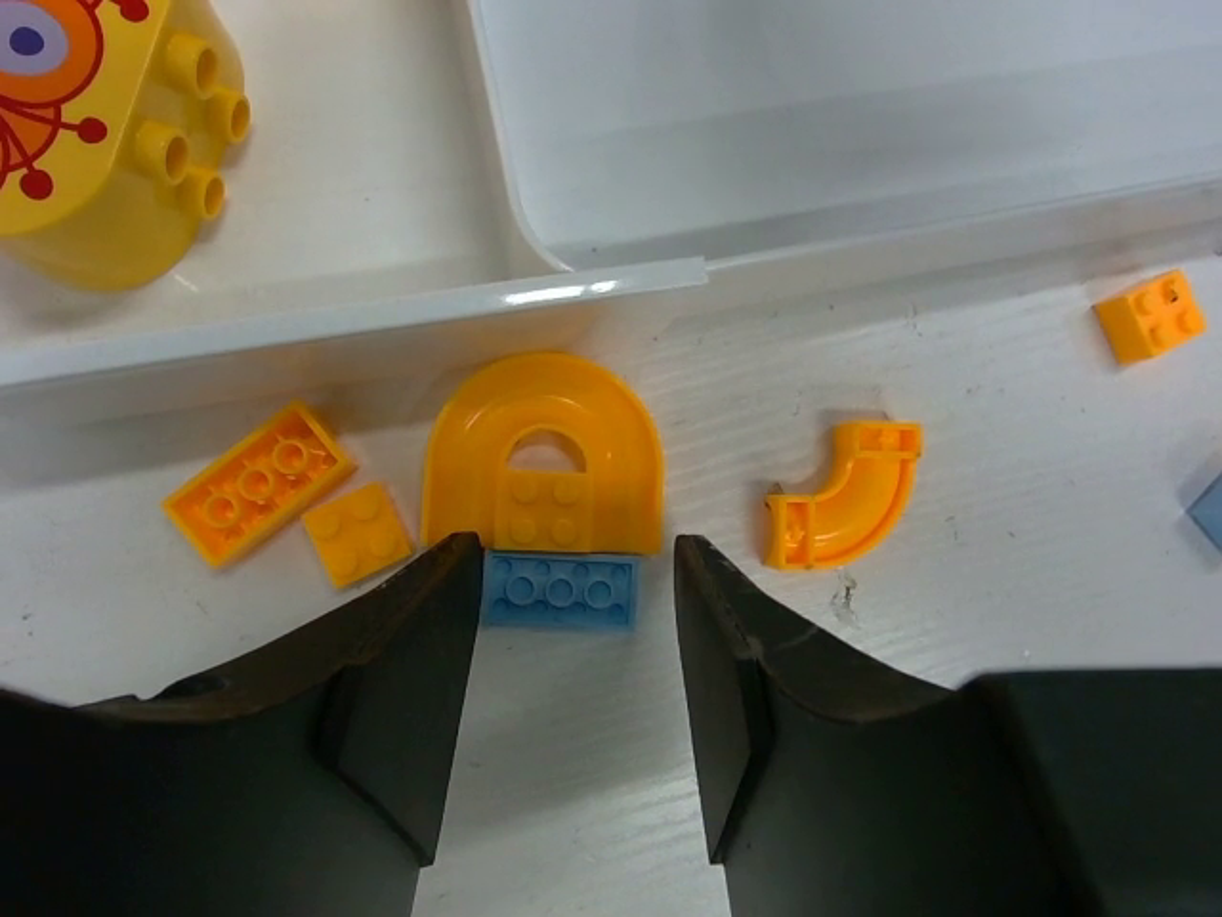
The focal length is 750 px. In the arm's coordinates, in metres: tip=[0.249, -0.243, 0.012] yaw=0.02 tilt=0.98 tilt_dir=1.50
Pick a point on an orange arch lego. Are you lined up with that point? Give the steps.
Orange arch lego: at (600, 507)
Going straight down, the gripper lands at: (585, 550)
Error right in the picture ≈ 0.003 m
Error up in the picture ≈ 0.009 m
Picture right, in the arm's axes = (cos(yaw), sin(yaw)) = (cos(0.02), sin(0.02)) = (1.000, 0.020)
Picture up, in the arm's axes = (-sin(yaw), cos(yaw)) = (-0.020, 1.000)
Move = error right × picture right + error up × picture up = 0.003 × (1.000, 0.020) + 0.009 × (-0.020, 1.000) = (0.003, 0.009) m
Target = tip + move = (0.249, -0.243) + (0.003, 0.009) = (0.252, -0.234) m
Length of the move = √(0.003² + 0.009²) = 0.009 m
Lined up (within 0.02 m)? 0.009 < 0.02, so yes
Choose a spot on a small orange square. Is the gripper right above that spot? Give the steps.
Small orange square: at (358, 533)
Going straight down, the gripper lands at: (585, 550)
Error right in the picture ≈ -0.044 m
Error up in the picture ≈ 0.003 m
Picture right, in the arm's axes = (cos(yaw), sin(yaw)) = (cos(0.02), sin(0.02)) = (1.000, 0.020)
Picture up, in the arm's axes = (-sin(yaw), cos(yaw)) = (-0.020, 1.000)
Move = error right × picture right + error up × picture up = -0.044 × (1.000, 0.020) + 0.003 × (-0.020, 1.000) = (-0.044, 0.002) m
Target = tip + move = (0.249, -0.243) + (-0.044, 0.002) = (0.205, -0.241) m
Length of the move = √((-0.044)² + 0.002²) = 0.044 m
Lined up (within 0.02 m)? 0.044 ≥ 0.02, so no
